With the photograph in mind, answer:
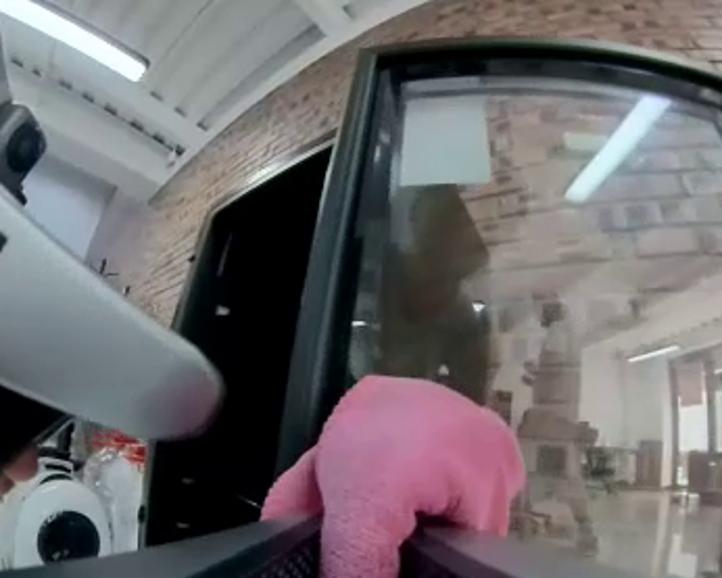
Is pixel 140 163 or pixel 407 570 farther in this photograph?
pixel 140 163

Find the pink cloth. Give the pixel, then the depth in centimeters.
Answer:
(389, 508), 7.5 centimeters

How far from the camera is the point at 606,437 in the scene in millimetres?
140

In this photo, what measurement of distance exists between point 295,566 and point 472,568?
48 mm

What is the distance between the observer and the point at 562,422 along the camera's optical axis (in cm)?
15.1

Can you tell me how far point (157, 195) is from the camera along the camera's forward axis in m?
2.534

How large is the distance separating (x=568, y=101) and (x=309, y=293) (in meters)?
0.265

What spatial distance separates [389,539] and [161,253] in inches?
85.73

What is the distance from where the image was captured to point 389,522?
7.3cm

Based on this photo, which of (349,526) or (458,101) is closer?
(349,526)

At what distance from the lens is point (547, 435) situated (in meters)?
0.150

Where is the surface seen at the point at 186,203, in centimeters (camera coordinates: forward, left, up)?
(184.5, 106.9, 56.4)

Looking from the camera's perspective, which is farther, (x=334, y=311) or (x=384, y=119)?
(x=384, y=119)

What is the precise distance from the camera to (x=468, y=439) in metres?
0.095

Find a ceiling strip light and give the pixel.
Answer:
(76, 38)

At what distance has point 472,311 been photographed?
193mm

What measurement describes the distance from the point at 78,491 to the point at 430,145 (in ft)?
3.642

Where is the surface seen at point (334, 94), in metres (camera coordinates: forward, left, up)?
(1.242, 0.104, 0.799)

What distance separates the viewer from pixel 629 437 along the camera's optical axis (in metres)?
0.135
